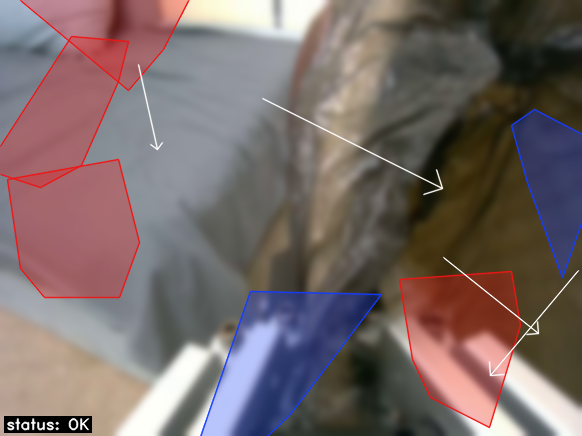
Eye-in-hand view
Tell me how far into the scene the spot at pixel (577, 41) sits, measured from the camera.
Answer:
121 mm
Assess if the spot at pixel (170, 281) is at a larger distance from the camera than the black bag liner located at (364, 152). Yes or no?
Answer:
yes
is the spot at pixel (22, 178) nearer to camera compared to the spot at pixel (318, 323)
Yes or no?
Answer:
no
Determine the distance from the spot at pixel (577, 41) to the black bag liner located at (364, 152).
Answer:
105 mm
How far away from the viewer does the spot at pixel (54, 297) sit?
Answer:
472 mm
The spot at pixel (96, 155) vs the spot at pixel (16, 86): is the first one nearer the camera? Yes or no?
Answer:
yes
